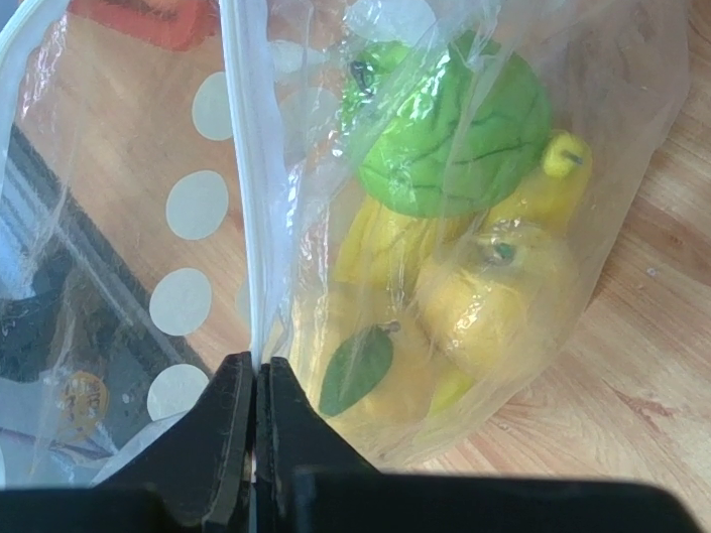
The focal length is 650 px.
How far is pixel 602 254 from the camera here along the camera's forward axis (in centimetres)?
30.1

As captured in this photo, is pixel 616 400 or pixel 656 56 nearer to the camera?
pixel 656 56

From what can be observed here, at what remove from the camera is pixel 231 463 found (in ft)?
0.275

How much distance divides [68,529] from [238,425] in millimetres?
69

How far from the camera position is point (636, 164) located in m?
0.290

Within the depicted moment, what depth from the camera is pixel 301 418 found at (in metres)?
0.102

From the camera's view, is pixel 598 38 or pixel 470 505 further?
pixel 598 38

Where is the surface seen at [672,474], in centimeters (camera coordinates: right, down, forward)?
(13.5, 9.0, 30.1)

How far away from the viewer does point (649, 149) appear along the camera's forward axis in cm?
28.9

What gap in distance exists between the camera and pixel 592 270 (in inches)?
11.89

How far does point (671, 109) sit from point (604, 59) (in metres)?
0.033

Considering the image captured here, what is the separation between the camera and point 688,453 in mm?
296

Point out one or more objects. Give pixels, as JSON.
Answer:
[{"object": "thin white zipper strip", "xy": [245, 159]}, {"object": "green toy fruit", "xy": [450, 129]}]

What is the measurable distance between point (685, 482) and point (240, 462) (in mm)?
271

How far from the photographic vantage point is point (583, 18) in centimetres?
28.6

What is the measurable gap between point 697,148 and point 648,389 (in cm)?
10.2

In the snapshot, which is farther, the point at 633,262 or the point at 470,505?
the point at 633,262

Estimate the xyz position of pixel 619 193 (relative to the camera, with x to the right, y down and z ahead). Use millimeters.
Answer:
(108, -30, 293)
